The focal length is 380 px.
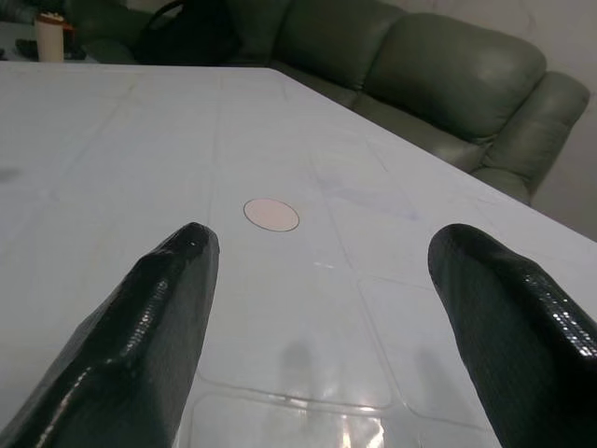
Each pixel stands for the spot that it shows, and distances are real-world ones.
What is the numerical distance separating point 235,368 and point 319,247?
135mm

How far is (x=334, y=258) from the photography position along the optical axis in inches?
12.13

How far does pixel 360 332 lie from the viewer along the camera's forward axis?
24.7 cm

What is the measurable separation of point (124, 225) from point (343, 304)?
17.0cm

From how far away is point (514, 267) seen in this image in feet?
0.238

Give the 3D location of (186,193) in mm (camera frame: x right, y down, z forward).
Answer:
(-99, -21, 333)

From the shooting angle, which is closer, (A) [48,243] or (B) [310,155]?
(A) [48,243]

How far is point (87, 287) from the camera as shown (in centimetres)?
22.3

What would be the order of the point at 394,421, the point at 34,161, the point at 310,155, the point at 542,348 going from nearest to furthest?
the point at 542,348, the point at 394,421, the point at 34,161, the point at 310,155

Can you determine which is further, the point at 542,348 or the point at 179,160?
the point at 179,160

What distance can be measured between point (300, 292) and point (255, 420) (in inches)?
3.82

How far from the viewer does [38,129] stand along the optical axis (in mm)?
360

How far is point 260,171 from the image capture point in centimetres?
40.8

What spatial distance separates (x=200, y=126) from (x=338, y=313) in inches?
12.31

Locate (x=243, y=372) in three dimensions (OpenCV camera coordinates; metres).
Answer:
(-0.029, 0.084, 0.202)

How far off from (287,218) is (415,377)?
169 mm

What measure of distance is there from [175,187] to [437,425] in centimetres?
26.8

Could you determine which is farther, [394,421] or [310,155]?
[310,155]

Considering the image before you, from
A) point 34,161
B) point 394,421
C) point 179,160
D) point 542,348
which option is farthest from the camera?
point 179,160

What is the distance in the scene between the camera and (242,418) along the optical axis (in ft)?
0.597

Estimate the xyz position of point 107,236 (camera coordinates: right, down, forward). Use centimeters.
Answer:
(-13.3, 1.4, 26.3)

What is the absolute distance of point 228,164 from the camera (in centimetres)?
40.2

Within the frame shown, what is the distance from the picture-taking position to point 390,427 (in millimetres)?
197
